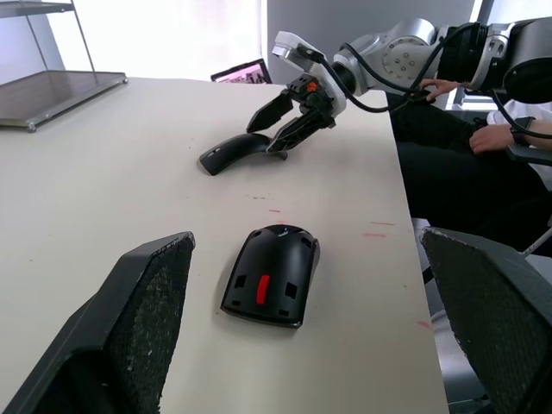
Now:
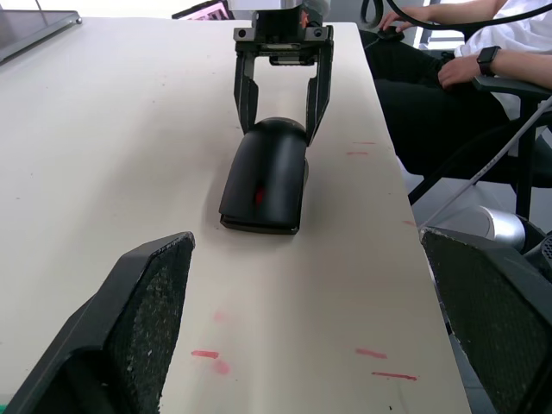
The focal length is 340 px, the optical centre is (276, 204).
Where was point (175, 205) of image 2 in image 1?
hidden
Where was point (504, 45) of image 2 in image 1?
[539, 115]
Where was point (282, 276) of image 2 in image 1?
[279, 377]
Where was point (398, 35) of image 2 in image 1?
[429, 100]
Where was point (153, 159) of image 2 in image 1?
[167, 227]
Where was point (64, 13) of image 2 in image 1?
[113, 74]
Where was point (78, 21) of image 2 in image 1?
[125, 82]
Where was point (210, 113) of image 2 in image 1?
[231, 180]
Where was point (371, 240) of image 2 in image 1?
[380, 341]
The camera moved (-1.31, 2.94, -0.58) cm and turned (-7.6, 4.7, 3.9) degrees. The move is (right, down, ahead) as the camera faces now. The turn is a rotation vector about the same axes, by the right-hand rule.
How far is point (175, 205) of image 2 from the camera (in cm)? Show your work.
In image 1: hidden, so can't triangulate
Depth ≈ 27.0 cm
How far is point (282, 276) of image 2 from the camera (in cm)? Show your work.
In image 1: (279, 377)
Lens distortion: small
Without the rotation = (279, 377) rotated by (7.6, -4.7, -3.9) degrees = (261, 324)
Shift in y = 324 - 276 = 48 px
Pixels from centre = 324 - 204 = 120 px
Depth = (focal length * move down - pixels from centre * move ahead) / shift = (340 * 2.94 - 120 * (-0.58)) / 48 = (999.6 - (-69.6)) / 48 = 1069.2 / 48 = 22.3 cm
